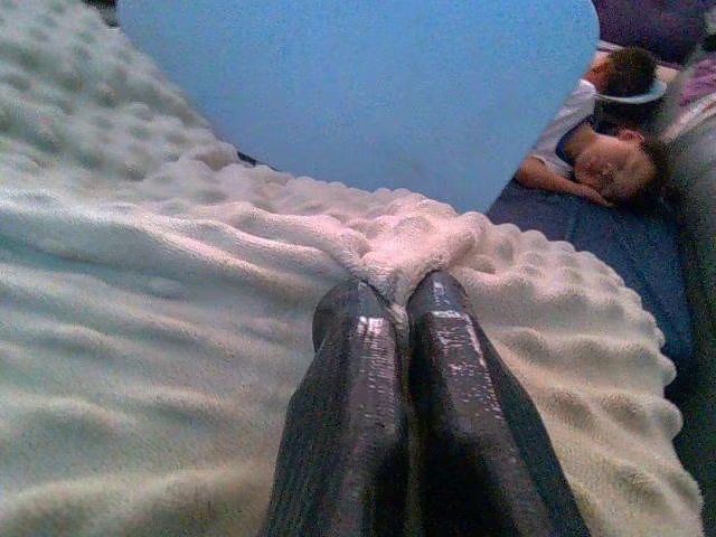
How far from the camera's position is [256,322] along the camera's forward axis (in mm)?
109

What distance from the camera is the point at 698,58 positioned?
1168mm

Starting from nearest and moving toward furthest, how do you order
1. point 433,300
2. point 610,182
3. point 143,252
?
point 433,300 < point 143,252 < point 610,182

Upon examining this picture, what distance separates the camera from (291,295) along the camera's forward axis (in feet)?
0.369

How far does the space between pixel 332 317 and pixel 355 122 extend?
0.267 metres

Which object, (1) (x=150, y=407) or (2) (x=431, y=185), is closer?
(1) (x=150, y=407)

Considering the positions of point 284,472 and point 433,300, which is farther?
point 433,300

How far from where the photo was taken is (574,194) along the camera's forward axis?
36.66 inches

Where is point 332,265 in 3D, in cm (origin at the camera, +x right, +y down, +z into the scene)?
(-0.7, 0.0, 11.2)

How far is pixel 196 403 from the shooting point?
8.9 cm

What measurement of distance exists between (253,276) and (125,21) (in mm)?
354

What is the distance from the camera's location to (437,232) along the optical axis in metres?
0.127

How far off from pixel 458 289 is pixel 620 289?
0.097 m

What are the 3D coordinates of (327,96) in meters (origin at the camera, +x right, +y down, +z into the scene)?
(-0.024, -0.123, 0.324)

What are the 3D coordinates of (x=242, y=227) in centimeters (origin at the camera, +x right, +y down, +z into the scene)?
(-3.4, -1.1, 13.1)

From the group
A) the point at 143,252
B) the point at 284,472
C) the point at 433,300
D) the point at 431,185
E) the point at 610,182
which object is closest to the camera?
the point at 284,472

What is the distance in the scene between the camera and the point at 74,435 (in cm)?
7.8

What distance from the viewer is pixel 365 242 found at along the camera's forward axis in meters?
0.115

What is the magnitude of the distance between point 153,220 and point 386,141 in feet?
0.766

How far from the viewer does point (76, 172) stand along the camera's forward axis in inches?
6.99

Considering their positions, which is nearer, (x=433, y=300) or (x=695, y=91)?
(x=433, y=300)

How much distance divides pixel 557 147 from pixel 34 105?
3.242ft
